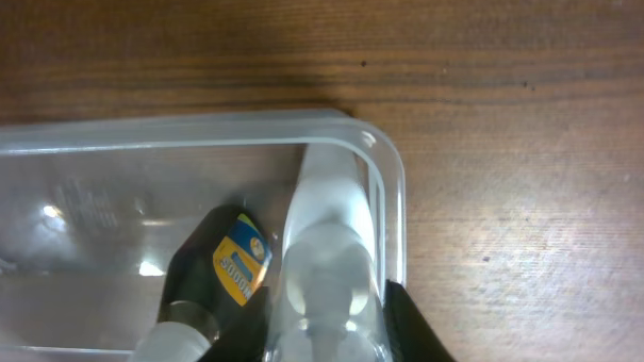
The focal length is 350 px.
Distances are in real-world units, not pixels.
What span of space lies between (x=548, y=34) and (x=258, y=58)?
0.505 ft

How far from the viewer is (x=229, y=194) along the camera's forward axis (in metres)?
0.23

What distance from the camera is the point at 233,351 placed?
60 millimetres

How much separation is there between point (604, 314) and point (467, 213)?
0.395 ft

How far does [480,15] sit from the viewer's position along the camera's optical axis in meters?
0.18

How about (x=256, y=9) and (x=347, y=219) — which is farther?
(x=256, y=9)

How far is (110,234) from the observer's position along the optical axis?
24.3 cm

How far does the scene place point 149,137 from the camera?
215mm

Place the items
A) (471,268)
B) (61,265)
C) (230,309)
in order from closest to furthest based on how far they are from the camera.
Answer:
(230,309) → (471,268) → (61,265)

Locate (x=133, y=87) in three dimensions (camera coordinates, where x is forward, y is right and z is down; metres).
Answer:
(0.206, -0.115, -0.057)

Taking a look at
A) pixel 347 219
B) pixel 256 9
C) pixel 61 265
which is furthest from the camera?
pixel 61 265

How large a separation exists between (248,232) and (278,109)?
0.249 feet

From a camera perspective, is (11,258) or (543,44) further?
(11,258)

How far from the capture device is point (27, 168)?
230 millimetres

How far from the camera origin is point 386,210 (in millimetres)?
220

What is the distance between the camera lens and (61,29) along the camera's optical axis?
0.20m

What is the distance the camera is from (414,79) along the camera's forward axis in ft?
0.63

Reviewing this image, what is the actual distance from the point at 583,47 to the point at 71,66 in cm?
28.9

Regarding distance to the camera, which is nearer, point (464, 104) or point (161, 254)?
point (464, 104)

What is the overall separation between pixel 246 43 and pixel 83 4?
0.319ft

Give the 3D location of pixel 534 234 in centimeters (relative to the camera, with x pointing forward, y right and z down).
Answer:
(21.8, 13.3, 3.4)

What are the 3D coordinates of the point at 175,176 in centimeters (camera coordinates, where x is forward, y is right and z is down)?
(22.3, -9.6, -0.3)

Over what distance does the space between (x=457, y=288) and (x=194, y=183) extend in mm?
189
